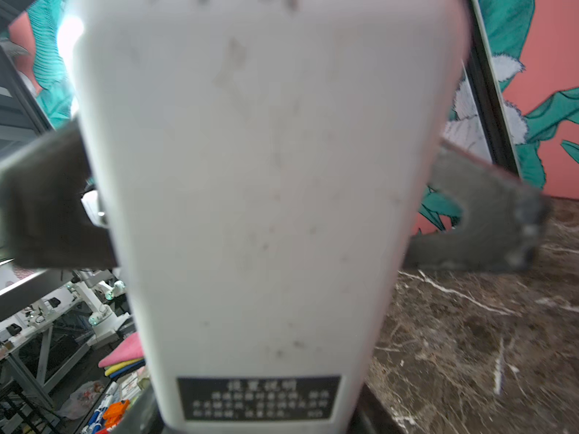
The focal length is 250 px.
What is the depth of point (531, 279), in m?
0.402
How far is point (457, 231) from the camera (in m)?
0.060
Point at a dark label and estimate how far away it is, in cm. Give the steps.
Location: (258, 398)
Edge pixels: (180, 400), (335, 398)
Apparent size = √((335 − 180)² + (400 − 398)²) = 155 px
Physical size ≈ 3.8 cm
Distance from the camera = focal length × physical size / apparent size = 250 × 3.8 / 155 = 6.1 cm
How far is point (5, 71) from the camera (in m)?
0.650
